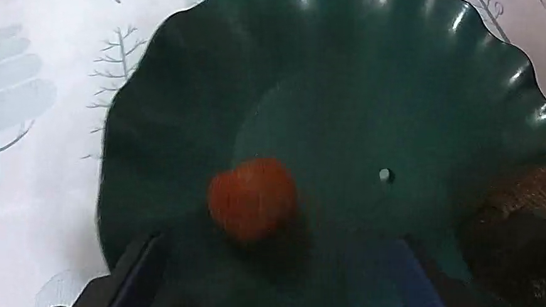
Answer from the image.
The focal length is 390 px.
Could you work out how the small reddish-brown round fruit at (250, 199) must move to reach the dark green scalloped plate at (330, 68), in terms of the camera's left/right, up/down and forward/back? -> 3.7 centimeters to the right, 5.7 centimeters up and 5.5 centimeters forward
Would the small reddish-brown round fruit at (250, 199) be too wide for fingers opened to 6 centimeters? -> No
